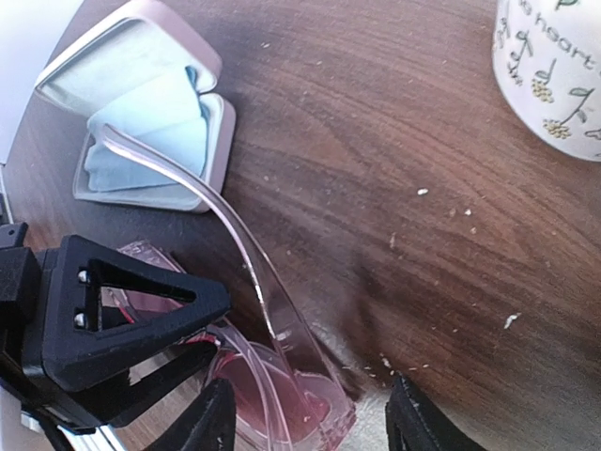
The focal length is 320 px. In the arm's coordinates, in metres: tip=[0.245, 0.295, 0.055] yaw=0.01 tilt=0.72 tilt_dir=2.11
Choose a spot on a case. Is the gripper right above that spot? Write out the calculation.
Case: at (143, 39)
Where the gripper would land: (350, 363)
Gap right in the image ≈ -0.082 m
Gap up in the image ≈ 0.157 m
Image right, in the arm's axes = (cos(yaw), sin(yaw)) = (cos(0.01), sin(0.01)) = (1.000, 0.010)
Image up, in the arm's axes = (-sin(yaw), cos(yaw)) = (-0.010, 1.000)
Move = gap right * image right + gap up * image up = -0.082 * (1.000, 0.010) + 0.157 * (-0.010, 1.000) = (-0.084, 0.156) m
New position = tip + move = (0.245, 0.295) + (-0.084, 0.156) = (0.161, 0.451) m
Distance to move = sqrt((-0.084)^2 + 0.156^2) = 0.177 m
Lined up (within 0.02 m)? 0.177 >= 0.02, so no
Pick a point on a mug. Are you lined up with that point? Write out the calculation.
Mug: at (547, 39)
Where the gripper would land: (350, 363)
Gap right in the image ≈ 0.083 m
Gap up in the image ≈ 0.097 m
Image right, in the arm's axes = (cos(yaw), sin(yaw)) = (cos(0.01), sin(0.01)) = (1.000, 0.010)
Image up, in the arm's axes = (-sin(yaw), cos(yaw)) = (-0.010, 1.000)
Move = gap right * image right + gap up * image up = 0.083 * (1.000, 0.010) + 0.097 * (-0.010, 1.000) = (0.082, 0.098) m
New position = tip + move = (0.245, 0.295) + (0.082, 0.098) = (0.327, 0.393) m
Distance to move = sqrt(0.082^2 + 0.098^2) = 0.128 m
Lined up (within 0.02 m)? 0.128 >= 0.02, so no
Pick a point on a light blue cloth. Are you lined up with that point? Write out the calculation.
Light blue cloth: at (160, 113)
Where the gripper would land: (350, 363)
Gap right in the image ≈ -0.110 m
Gap up in the image ≈ 0.140 m
Image right, in the arm's axes = (cos(yaw), sin(yaw)) = (cos(0.01), sin(0.01)) = (1.000, 0.010)
Image up, in the arm's axes = (-sin(yaw), cos(yaw)) = (-0.010, 1.000)
Move = gap right * image right + gap up * image up = -0.110 * (1.000, 0.010) + 0.140 * (-0.010, 1.000) = (-0.111, 0.139) m
New position = tip + move = (0.245, 0.295) + (-0.111, 0.139) = (0.134, 0.434) m
Distance to move = sqrt((-0.111)^2 + 0.139^2) = 0.178 m
Lined up (within 0.02 m)? 0.178 >= 0.02, so no
